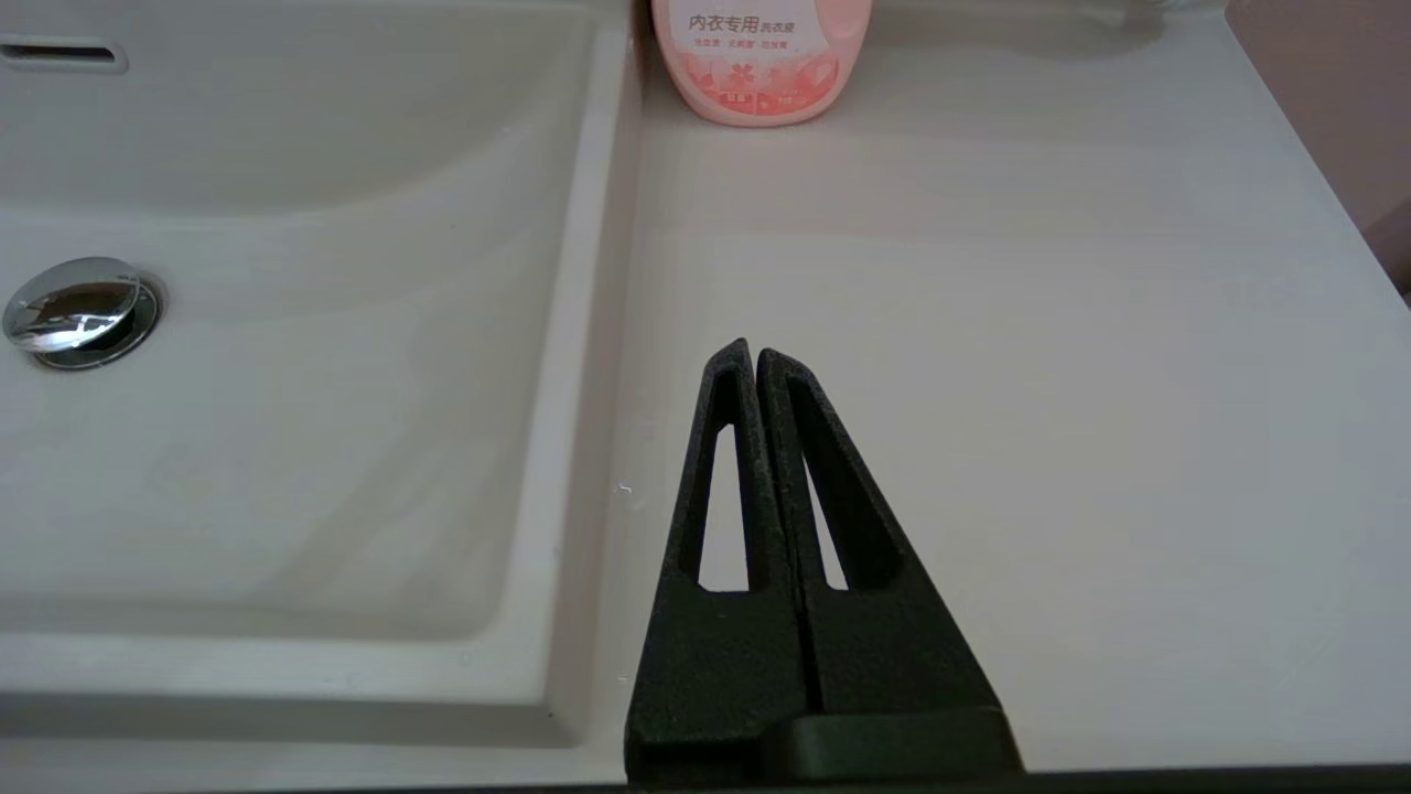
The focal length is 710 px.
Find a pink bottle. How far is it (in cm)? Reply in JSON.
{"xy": [761, 60], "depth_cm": 35.3}
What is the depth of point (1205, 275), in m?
0.339
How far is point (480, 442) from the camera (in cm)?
31.3
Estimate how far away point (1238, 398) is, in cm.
30.4
